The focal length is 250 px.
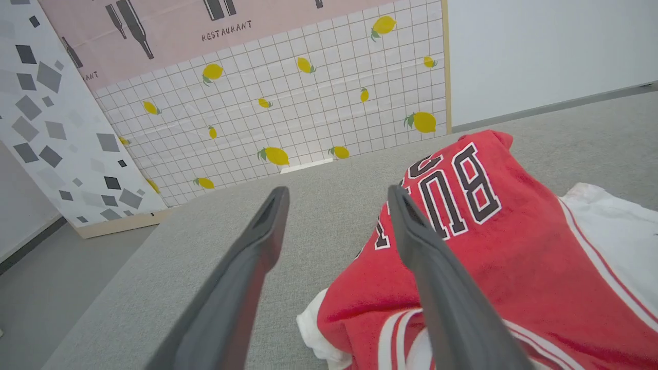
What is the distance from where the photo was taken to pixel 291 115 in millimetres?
925

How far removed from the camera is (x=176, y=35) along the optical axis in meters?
0.790

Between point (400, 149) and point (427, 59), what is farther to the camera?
point (427, 59)

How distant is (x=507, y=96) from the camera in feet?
3.538

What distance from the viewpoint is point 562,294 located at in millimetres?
163

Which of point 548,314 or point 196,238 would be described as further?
point 196,238

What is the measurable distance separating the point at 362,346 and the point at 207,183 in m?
1.060

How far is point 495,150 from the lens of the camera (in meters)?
0.226

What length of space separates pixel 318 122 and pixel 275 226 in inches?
34.57

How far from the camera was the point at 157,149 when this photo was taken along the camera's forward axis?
0.986 metres

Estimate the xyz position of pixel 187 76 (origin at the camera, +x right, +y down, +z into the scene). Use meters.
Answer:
(-0.488, -0.339, 0.852)

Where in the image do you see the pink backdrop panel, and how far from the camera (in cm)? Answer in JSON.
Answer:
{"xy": [288, 25], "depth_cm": 78.4}

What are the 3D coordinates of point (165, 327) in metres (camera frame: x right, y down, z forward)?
(-0.163, 0.152, 0.242)

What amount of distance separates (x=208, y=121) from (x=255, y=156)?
0.706 feet

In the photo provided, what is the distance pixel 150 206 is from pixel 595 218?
4.604 ft

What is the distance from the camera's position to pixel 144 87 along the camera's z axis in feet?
2.849

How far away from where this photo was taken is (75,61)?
818mm
